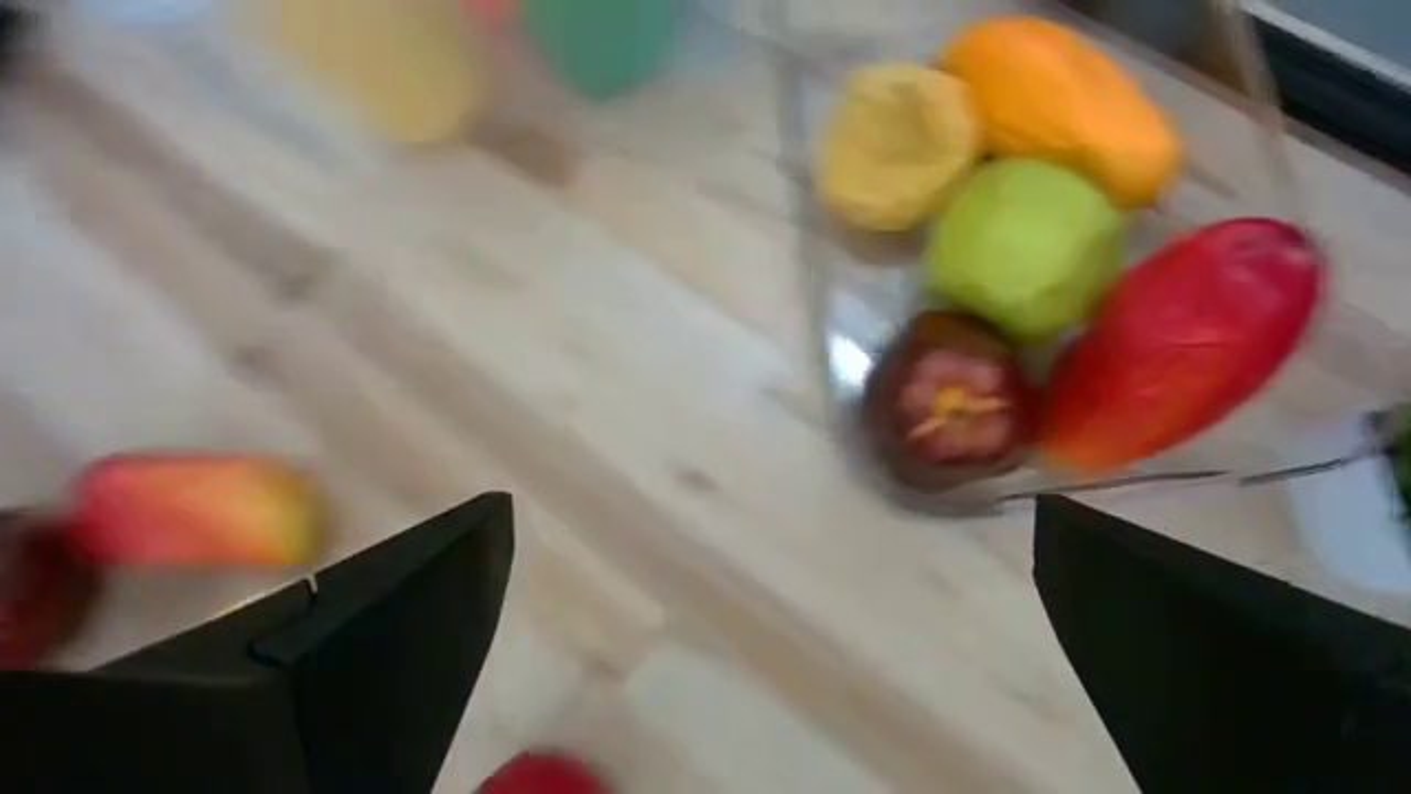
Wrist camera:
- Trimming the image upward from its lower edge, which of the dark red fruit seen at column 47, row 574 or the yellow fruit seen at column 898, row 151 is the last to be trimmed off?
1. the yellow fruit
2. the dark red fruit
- 1
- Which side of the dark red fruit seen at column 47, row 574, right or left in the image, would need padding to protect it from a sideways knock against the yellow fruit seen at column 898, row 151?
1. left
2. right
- 2
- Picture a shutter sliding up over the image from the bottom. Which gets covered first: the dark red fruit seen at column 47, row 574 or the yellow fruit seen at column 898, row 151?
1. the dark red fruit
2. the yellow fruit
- 1
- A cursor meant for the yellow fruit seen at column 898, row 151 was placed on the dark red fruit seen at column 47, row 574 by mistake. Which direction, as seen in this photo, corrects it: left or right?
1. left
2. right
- 2
